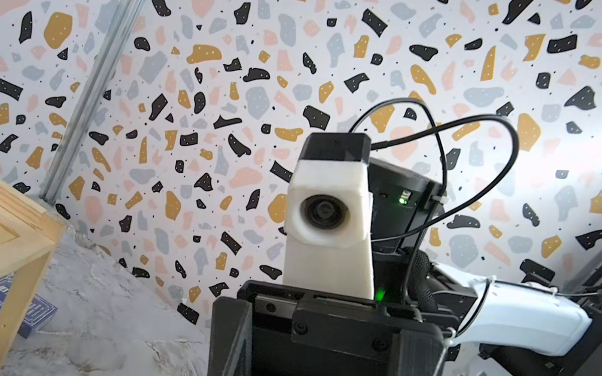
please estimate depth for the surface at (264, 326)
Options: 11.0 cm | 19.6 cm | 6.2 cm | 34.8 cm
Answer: 19.6 cm
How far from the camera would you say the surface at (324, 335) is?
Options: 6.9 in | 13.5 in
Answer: 6.9 in
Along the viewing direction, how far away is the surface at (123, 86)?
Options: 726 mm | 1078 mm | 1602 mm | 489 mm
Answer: 726 mm
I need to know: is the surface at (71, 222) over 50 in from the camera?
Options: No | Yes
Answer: No
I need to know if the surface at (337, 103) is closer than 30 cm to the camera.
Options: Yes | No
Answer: No
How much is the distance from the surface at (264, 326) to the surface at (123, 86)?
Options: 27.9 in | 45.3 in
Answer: 27.9 in
